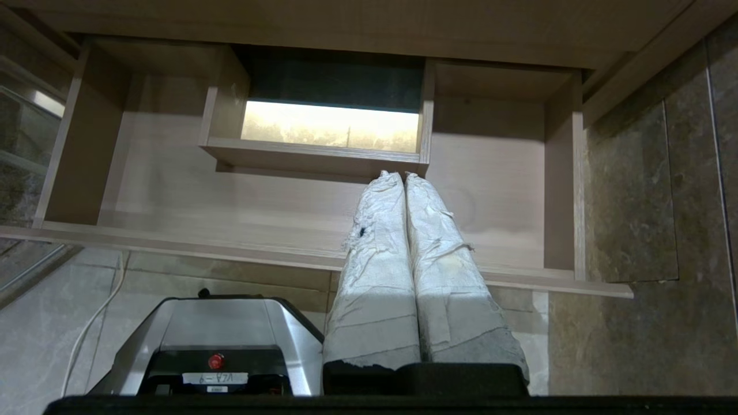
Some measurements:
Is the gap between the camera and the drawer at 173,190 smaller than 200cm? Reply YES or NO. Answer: YES
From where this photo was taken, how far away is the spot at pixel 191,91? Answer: 80.4cm
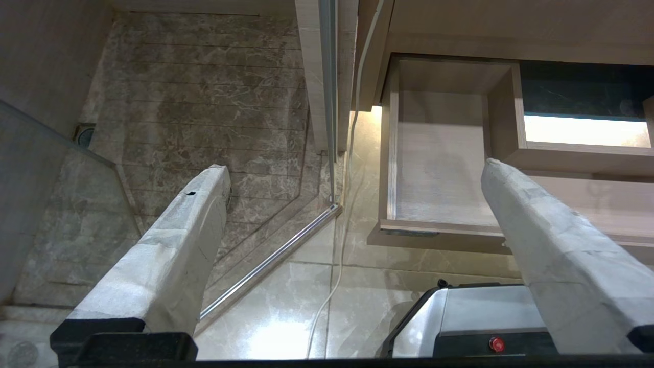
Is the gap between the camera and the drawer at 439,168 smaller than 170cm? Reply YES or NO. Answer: YES
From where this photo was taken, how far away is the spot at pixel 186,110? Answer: 108.0cm
